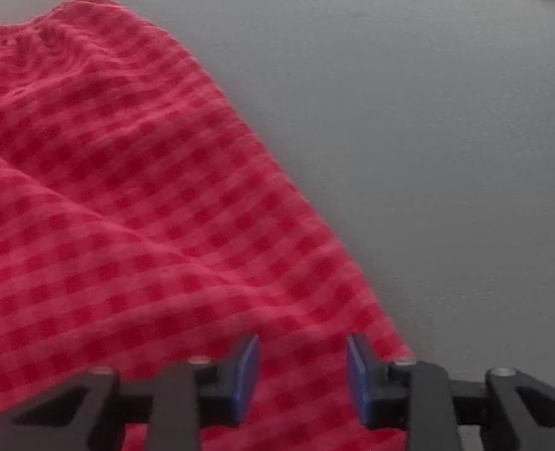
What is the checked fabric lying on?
a plain grey surface
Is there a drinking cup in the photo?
No, there is no drinking cup in view.
How far is the table seen at (449, 113) from me, looking through this camera? Answer in centimeters. A rough figure will do. Say it as you would aloud.
thirty centimetres
Distance of the spot at (234, 138) from the lens? Answer in centimeters. A rough figure will do. Say it as you would aloud.
twenty-one centimetres
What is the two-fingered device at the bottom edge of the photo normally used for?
gripping and picking up objects
